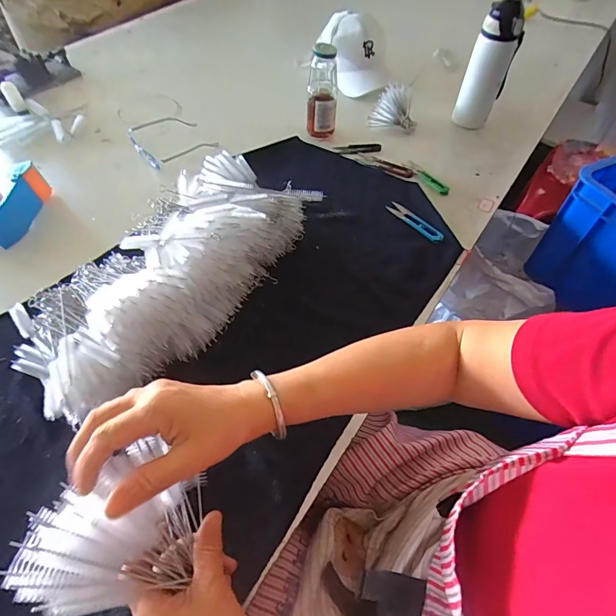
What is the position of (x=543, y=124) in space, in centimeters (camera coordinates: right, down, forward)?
(51.1, -39.9, 84.3)

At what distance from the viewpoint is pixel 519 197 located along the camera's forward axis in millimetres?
1118

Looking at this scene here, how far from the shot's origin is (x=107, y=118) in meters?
0.909

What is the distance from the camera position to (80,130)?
877mm

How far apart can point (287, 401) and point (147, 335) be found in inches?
7.69

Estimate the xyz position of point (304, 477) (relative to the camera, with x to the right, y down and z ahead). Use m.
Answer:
(-0.004, 0.189, 0.433)

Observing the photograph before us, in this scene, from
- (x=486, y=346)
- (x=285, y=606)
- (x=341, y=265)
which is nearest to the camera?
(x=486, y=346)

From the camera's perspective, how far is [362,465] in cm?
48.2

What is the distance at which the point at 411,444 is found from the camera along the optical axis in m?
0.485

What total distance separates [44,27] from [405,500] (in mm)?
1911

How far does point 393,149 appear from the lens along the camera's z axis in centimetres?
80.0

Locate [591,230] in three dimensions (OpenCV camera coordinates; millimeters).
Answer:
(482, -132, 660)

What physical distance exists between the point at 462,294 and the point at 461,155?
0.284 metres

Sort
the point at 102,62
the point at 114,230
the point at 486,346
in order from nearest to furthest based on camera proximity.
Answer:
the point at 486,346 < the point at 114,230 < the point at 102,62

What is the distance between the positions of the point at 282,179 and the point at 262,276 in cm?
26.4

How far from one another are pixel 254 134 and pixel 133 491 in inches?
30.91

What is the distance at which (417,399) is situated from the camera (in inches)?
13.99

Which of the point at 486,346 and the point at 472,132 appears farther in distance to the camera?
the point at 472,132

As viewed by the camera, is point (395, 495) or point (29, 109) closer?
point (395, 495)

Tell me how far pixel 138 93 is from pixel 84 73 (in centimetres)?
20.0

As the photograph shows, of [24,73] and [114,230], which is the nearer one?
[114,230]

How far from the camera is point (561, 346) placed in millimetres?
269

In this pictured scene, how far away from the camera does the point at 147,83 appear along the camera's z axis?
1.018m
